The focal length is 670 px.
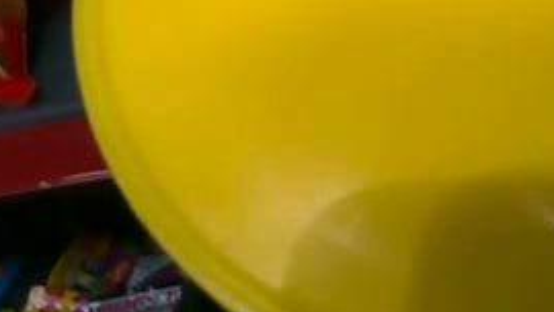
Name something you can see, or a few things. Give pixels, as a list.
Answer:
- large yellow lid (524, 70)

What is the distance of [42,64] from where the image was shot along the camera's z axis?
1.588 ft

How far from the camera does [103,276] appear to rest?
0.883 m

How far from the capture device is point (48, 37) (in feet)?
1.679

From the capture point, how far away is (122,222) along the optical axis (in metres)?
0.949

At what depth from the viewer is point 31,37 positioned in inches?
20.35

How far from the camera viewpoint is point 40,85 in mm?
467

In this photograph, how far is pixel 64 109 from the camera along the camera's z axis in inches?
17.17

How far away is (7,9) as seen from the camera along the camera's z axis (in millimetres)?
487
